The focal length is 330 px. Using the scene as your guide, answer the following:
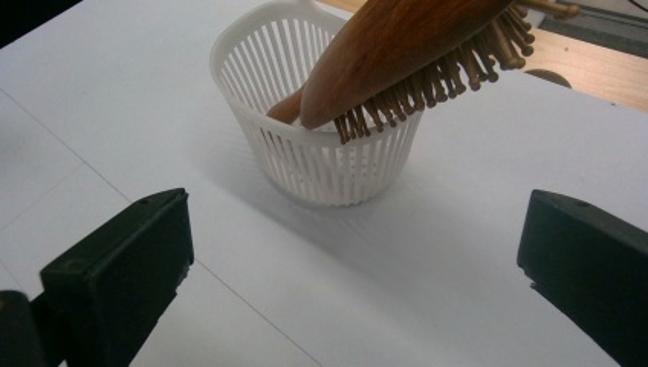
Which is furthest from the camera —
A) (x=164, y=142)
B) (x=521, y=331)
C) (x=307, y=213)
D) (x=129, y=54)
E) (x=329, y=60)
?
(x=129, y=54)

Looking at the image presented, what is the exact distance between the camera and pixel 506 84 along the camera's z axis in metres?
0.296

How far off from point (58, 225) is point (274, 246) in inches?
7.14

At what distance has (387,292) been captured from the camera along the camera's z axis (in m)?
0.216

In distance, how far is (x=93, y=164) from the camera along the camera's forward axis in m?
0.296

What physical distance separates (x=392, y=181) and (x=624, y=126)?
0.646 feet

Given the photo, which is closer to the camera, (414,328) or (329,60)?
(329,60)

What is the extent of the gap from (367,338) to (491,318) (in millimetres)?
77

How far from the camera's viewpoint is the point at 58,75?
36.7 centimetres

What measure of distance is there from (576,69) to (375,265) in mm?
283

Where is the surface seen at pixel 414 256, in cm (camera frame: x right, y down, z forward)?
(6.3, 4.9, 22.7)

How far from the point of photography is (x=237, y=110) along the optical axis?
0.194 m

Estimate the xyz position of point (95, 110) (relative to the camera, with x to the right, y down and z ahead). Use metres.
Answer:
(-0.229, -0.074, 0.332)

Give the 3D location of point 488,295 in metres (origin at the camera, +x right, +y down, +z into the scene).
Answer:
(0.105, 0.071, 0.209)

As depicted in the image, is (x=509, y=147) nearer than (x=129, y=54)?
Yes

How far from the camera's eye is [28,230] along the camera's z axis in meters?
0.267

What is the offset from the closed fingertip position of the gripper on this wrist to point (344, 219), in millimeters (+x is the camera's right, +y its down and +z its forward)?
(7, 18, 133)

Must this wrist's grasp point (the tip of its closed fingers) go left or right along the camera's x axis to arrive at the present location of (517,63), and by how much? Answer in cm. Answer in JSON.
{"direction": "right", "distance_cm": 4.5}

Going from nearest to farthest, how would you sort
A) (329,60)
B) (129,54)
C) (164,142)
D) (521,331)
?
(329,60)
(521,331)
(164,142)
(129,54)

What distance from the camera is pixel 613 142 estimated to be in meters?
0.257

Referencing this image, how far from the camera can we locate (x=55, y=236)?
10.30 inches

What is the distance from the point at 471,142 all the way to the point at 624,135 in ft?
0.386

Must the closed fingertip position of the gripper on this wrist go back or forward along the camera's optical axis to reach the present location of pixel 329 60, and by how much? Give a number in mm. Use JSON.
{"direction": "forward", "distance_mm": 35}

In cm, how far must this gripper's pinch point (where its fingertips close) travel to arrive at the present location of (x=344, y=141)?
5.7

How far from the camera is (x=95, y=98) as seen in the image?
0.342 metres

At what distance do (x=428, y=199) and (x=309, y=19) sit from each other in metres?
0.154

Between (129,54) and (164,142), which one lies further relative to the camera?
(129,54)
